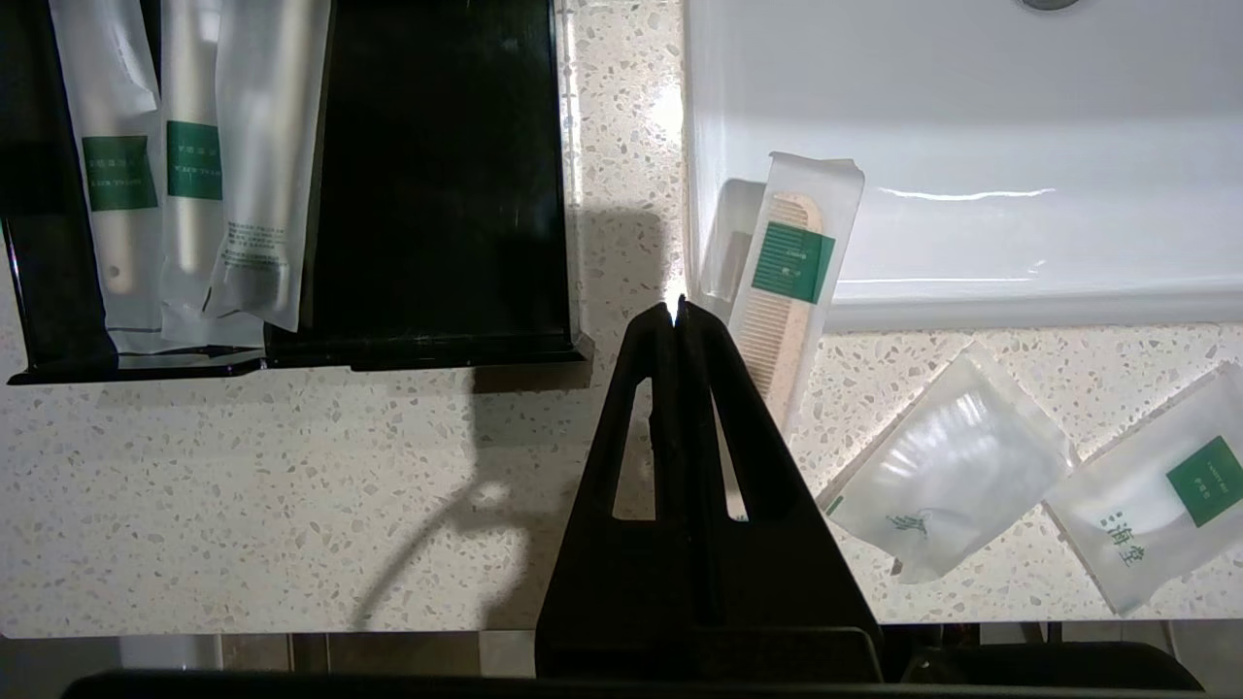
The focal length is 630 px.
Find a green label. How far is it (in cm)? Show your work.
Location: (118, 168)
Edge pixels: (116, 136), (123, 209)
Apparent span = sqrt((123 - 116)**2 + (209 - 136)**2) = 73 px
Physical span ~ 2.8 cm
Depth = focal length * physical span / apparent span = 630 * 2.8 / 73 = 24.2 cm
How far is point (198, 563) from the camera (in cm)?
27.9
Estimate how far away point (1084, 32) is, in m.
0.37
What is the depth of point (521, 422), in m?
0.27
